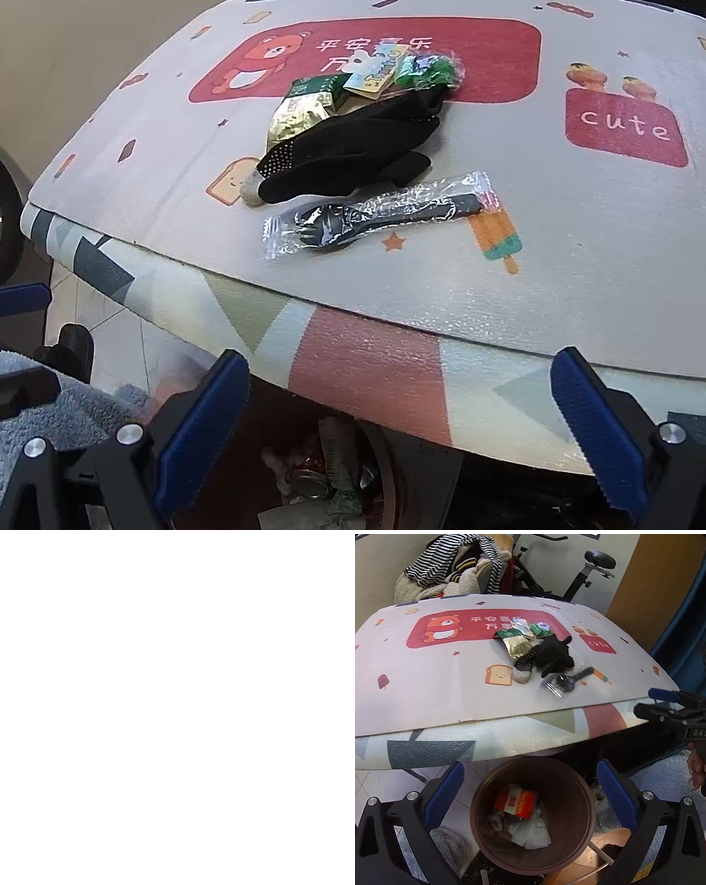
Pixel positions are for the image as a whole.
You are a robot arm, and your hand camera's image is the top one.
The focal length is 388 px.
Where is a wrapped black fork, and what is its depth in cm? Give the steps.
Position in the image: (376, 219)
Edges: (262, 238), (495, 193)
Span in pixels = sqrt((495 - 262)^2 + (238 - 193)^2) = 237 px
Actual span ≈ 14.3 cm
Depth = focal length * actual span / span in pixels = 388 * 14.3 / 237 = 23.4 cm
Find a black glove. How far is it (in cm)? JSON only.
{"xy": [351, 146], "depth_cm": 21.9}
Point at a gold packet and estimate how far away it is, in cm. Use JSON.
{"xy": [298, 115], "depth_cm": 26.4}
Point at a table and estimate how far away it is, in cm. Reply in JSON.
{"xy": [653, 235], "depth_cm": 18.4}
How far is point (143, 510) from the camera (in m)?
0.043
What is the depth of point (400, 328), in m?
0.183
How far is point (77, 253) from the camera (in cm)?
27.0
